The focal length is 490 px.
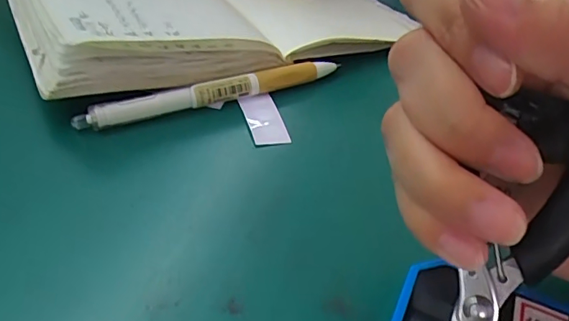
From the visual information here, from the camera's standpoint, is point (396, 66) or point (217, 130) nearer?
point (396, 66)

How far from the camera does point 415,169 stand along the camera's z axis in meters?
0.128

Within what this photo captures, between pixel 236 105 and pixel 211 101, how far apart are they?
0.049 ft

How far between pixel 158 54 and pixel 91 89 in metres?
0.035

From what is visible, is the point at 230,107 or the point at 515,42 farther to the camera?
the point at 230,107

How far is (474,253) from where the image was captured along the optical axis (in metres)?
0.126

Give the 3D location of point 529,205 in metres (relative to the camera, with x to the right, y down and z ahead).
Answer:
(0.068, 0.012, 0.136)

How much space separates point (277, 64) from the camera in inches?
10.94

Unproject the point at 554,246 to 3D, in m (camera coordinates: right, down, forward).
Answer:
(0.073, 0.023, 0.133)

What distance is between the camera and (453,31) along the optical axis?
12.4 centimetres

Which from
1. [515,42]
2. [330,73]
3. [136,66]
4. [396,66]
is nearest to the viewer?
[515,42]

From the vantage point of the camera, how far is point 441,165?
0.125 metres

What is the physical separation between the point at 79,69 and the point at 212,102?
6.4cm

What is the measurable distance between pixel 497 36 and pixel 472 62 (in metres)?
0.011

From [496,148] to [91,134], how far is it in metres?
0.179

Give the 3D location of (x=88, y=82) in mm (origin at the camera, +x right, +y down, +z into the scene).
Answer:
(-90, -36, 226)

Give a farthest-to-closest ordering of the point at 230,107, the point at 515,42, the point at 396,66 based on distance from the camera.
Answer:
the point at 230,107 → the point at 396,66 → the point at 515,42

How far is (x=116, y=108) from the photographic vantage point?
9.03 inches

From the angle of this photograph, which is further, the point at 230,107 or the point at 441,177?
the point at 230,107

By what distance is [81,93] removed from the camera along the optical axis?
227 mm

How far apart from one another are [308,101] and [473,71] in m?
0.163

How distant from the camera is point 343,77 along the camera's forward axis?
0.963ft

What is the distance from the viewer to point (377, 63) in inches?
12.29
